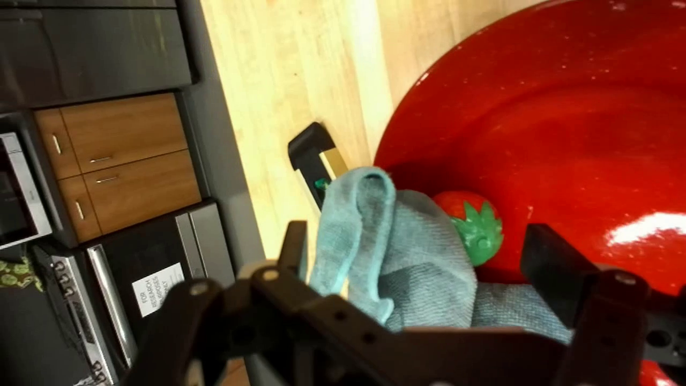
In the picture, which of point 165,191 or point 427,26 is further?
point 165,191

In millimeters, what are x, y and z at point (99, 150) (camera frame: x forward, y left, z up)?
(2043, 1266, 219)

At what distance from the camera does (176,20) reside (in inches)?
84.44

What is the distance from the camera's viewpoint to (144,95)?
2.189 metres

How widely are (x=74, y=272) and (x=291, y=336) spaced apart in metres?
2.284

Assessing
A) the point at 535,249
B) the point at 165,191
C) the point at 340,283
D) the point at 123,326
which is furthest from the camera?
the point at 165,191

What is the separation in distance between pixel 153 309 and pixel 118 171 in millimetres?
798

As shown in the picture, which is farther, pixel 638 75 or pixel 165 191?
pixel 165 191

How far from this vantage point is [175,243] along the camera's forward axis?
2.309m

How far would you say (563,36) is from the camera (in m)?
0.176

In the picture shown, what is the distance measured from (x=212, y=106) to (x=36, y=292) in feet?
4.969

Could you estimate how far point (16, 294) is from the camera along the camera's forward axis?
2.249m

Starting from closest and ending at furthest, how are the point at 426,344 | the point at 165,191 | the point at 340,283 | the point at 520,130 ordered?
the point at 426,344, the point at 520,130, the point at 340,283, the point at 165,191

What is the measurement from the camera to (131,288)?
2.139 metres

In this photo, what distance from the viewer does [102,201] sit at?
207.1cm

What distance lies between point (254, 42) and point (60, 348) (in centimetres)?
286.8

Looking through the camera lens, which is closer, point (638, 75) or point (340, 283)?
point (638, 75)

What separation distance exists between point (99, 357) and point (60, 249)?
2.008 feet

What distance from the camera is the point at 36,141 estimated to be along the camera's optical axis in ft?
6.064

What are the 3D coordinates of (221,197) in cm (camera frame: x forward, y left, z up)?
(245.7, 76.3, -2.8)

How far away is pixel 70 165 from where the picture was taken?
1956 millimetres

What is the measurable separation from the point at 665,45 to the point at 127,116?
2.390m

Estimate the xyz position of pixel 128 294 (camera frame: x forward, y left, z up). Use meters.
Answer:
(2.131, 1.161, -0.548)
